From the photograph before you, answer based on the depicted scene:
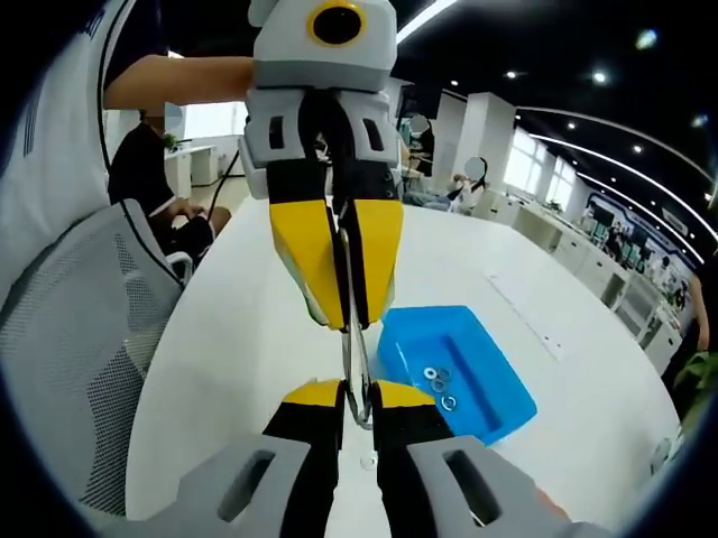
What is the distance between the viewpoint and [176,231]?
0.68 meters

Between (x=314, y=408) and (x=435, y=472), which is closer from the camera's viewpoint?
(x=435, y=472)

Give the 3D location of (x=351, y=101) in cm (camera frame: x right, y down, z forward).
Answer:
(-0.5, -9.6, 10.6)

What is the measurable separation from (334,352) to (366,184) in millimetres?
209

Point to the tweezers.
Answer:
(353, 335)

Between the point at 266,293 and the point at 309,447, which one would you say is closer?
the point at 309,447

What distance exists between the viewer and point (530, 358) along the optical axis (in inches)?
11.29

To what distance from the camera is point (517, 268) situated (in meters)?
0.57

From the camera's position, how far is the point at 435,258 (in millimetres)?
513

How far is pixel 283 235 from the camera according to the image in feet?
0.25

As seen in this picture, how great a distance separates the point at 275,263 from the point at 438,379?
12.07 inches

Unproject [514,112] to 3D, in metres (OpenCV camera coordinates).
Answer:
(2.846, -3.009, 2.942)

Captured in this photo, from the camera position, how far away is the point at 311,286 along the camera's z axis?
7.8 cm

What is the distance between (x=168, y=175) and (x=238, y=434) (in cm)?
357.6

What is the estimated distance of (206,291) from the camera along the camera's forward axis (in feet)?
0.96

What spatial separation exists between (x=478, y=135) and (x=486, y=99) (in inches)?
29.21

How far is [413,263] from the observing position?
47.0 cm

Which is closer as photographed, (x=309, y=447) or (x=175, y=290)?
(x=309, y=447)
